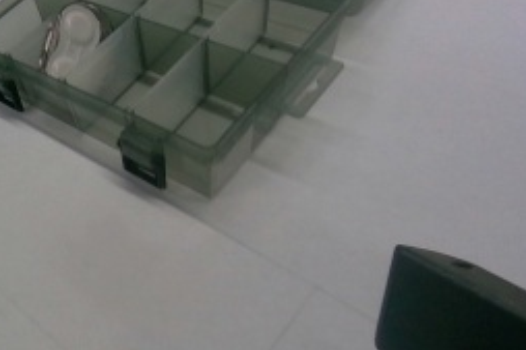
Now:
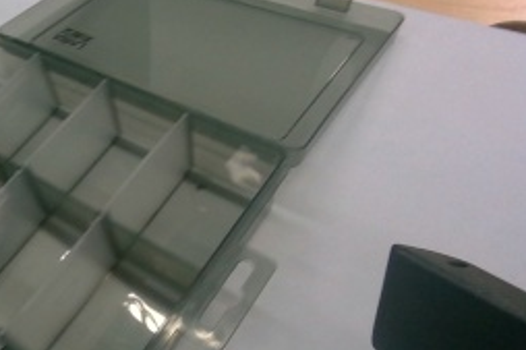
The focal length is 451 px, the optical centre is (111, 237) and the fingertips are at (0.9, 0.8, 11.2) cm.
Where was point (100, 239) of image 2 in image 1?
[199, 62]
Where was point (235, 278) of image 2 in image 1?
[311, 79]
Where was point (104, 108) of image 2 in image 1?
out of view
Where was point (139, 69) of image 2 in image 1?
out of view
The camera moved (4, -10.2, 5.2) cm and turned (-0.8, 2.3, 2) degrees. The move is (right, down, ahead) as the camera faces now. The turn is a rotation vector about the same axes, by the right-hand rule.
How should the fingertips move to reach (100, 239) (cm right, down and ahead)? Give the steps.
Match in image 1: (199, 62)
Lens distortion: small
Corrected for the turn = (199, 62) rotated by (0.8, -2.3, -2) degrees = (175, 53)
Parallax in y = 53 - 239 = -186 px
Pixels from centre = 53 - 237 = -184 px
Depth = (focal length × move down - pixels from centre × move ahead) / parallax = (451 × (-10.2) - (-184) × 5.2) / (-186) = (-4600.2 - (-956.8)) / (-186) = -3643.4 / (-186) = 19.6 cm
Right of the camera = (x - centre x) × depth / focal length = (100 - 111) × 19.6 / 451 = -0.5 cm
Down from the camera = (y - centre y) × depth / focal length = (239 - 237) × 19.6 / 451 = 0.1 cm
Offset = (right, down, depth) - fingertips = (-0.5, 0.1, 19.6) - (0.9, 0.8, 11.2) = (-1.4, -0.7, 8.4) cm
Between the fingers? no
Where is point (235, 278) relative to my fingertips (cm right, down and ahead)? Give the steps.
Match in image 1: (311, 79)
Lens distortion: small
Corrected for the turn = (311, 79) rotated by (0.8, -2.3, -2) degrees = (285, 68)
Parallax in y = 68 - 278 = -210 px
Pixels from centre = 68 - 237 = -169 px
Depth = (focal length × move down - pixels from centre × move ahead) / parallax = (451 × (-10.2) - (-169) × 5.2) / (-210) = (-4600.2 - (-878.8)) / (-210) = -3721.4 / (-210) = 17.7 cm
Right of the camera = (x - centre x) × depth / focal length = (235 - 111) × 17.7 / 451 = 4.9 cm
Down from the camera = (y - centre y) × depth / focal length = (278 - 237) × 17.7 / 451 = 1.6 cm
Offset = (right, down, depth) - fingertips = (4.9, 1.6, 17.7) - (0.9, 0.8, 11.2) = (4.0, 0.8, 6.5) cm
Between the fingers? no
